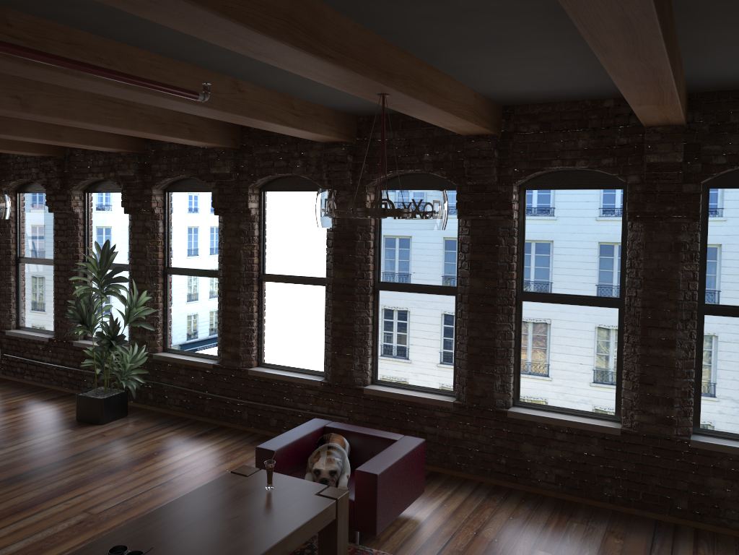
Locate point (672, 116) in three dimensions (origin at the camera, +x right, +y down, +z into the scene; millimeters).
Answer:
(2117, -914, 4459)

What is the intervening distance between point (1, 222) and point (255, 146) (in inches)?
185

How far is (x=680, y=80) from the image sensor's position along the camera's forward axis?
384 cm

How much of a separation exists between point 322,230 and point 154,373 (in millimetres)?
2898

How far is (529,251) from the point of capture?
5.79 meters

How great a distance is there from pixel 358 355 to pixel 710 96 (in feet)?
12.7

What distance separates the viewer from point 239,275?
7.14 metres

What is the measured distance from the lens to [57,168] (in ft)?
27.3

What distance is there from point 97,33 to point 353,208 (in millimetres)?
1759

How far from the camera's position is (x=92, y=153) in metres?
8.17

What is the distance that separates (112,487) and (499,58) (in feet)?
15.6

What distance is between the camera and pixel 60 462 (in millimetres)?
6124

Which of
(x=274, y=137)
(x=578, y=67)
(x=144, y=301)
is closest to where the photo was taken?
(x=578, y=67)

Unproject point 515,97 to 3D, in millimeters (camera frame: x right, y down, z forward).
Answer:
(1195, -1230, 5226)

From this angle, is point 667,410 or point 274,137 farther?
point 274,137

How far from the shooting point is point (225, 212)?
7.20m

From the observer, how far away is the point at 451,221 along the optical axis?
614cm

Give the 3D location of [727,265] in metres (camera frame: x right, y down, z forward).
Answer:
(2.83, 0.14, 5.06)

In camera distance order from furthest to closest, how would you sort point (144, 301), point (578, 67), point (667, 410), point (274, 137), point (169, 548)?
1. point (144, 301)
2. point (274, 137)
3. point (667, 410)
4. point (578, 67)
5. point (169, 548)

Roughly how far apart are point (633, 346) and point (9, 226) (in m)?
8.41

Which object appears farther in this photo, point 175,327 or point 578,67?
point 175,327

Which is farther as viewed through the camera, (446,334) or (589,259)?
(446,334)

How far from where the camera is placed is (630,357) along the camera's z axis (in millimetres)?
5273
